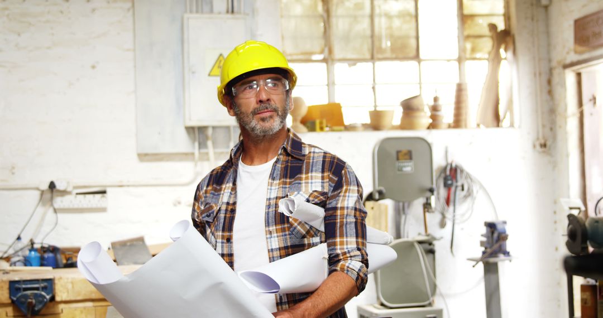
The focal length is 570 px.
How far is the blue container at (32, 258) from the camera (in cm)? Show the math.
Endpoints: (33, 248), (33, 266)
Real size ≈ 11.7 cm
Size in pixels = 266 - 248 = 18 px
Depth = focal length × real size / size in pixels = 570 × 11.7 / 18 = 370.5 cm
